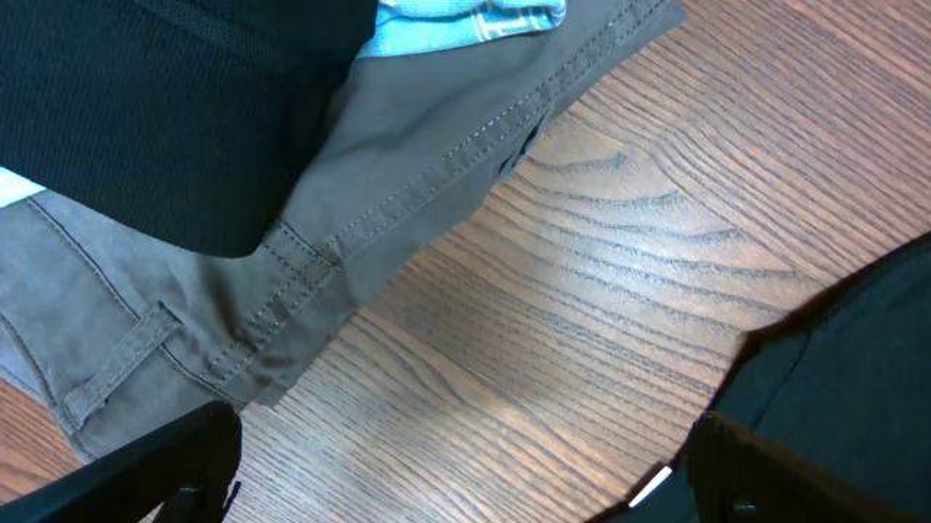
Q: You're trying to reach the black fabric at (x=166, y=92). Move left or right?
A: left
Q: From the fingertips, how far forward (along the gripper axis) is the grey garment at (x=150, y=327)? [mm]
A: 54
Q: How far forward of the tool tip is the black fabric at (x=166, y=92), along the tool axis? [mm]
A: 47
